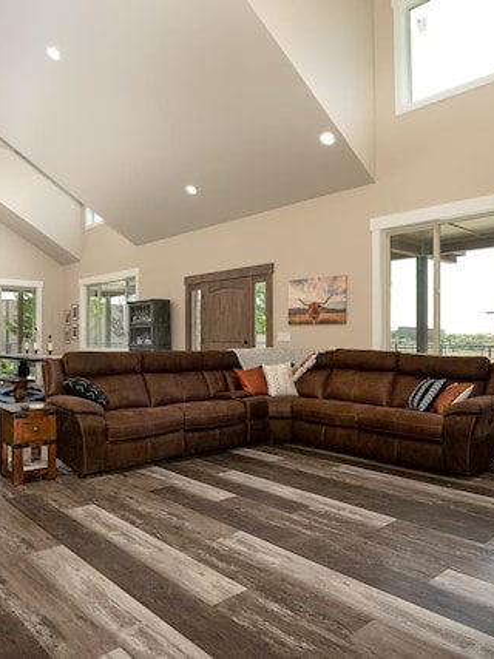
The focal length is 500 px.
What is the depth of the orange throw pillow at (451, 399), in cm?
434.8
